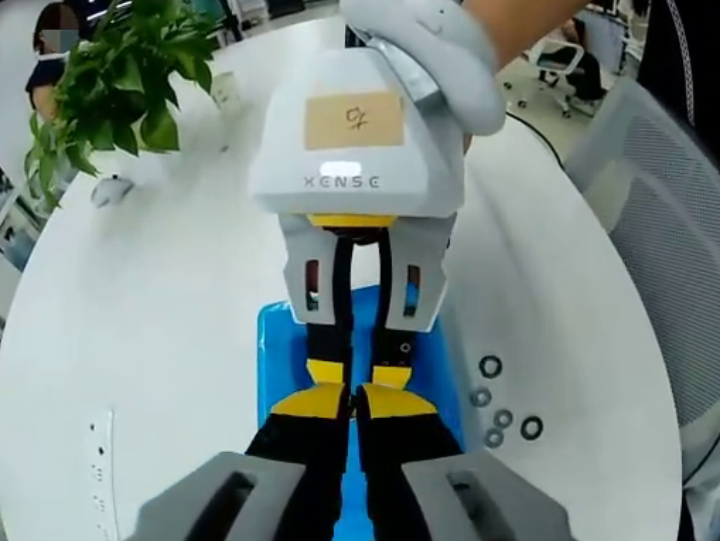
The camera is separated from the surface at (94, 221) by sixteen inches.
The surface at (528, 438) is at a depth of seven inches.
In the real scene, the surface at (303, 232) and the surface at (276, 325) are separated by four inches, point to point.
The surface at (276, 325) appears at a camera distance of eight inches.
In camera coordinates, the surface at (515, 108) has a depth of sixty-three inches.
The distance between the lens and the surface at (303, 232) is six inches.
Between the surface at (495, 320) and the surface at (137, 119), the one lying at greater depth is the surface at (137, 119).
